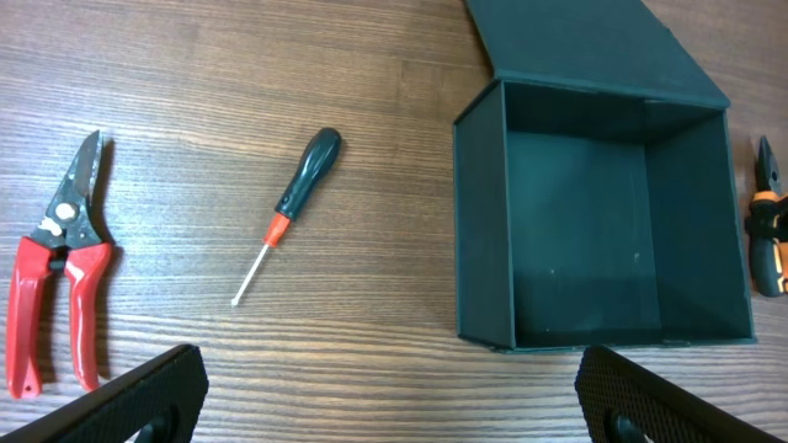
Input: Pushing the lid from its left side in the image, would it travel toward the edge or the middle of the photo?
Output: the edge
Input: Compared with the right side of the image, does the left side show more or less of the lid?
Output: less
